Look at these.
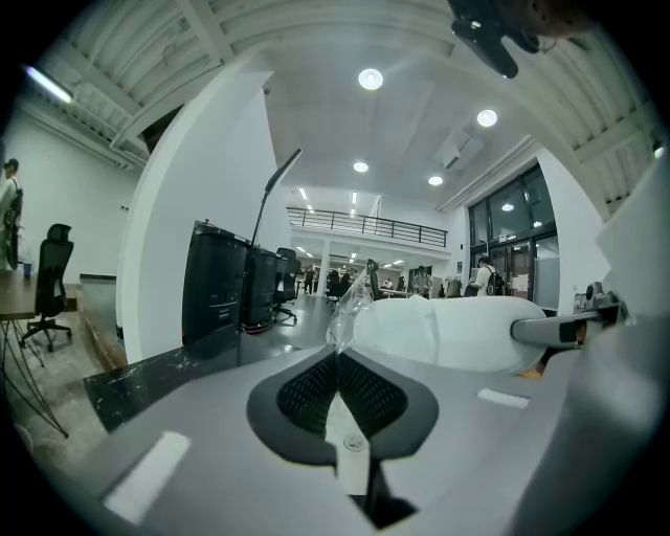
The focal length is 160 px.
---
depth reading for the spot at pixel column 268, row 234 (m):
2.91
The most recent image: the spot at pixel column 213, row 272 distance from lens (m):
0.94
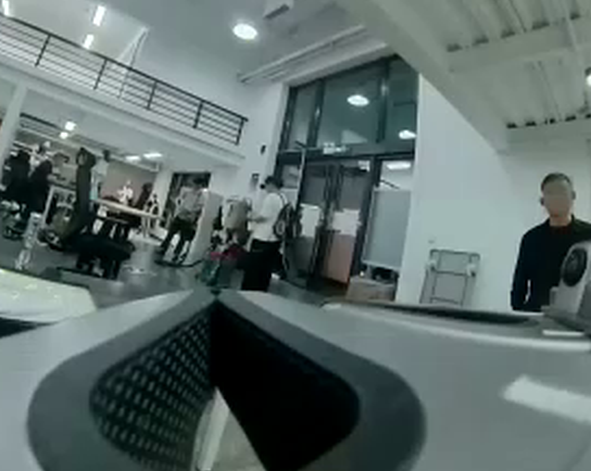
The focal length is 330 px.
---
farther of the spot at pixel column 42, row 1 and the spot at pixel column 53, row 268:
spot at pixel column 42, row 1
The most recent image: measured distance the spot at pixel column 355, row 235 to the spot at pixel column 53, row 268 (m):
4.58
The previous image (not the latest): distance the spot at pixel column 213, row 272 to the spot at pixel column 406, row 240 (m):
6.44
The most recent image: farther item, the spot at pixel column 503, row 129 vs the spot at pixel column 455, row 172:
spot at pixel column 455, row 172
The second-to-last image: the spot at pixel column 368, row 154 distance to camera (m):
4.89
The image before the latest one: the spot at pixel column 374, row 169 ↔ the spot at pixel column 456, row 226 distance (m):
4.04
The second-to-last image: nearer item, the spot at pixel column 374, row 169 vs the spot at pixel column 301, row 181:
spot at pixel column 374, row 169
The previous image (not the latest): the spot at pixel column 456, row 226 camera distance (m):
5.42
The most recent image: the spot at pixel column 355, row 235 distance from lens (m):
5.84
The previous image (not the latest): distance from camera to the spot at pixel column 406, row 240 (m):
6.03
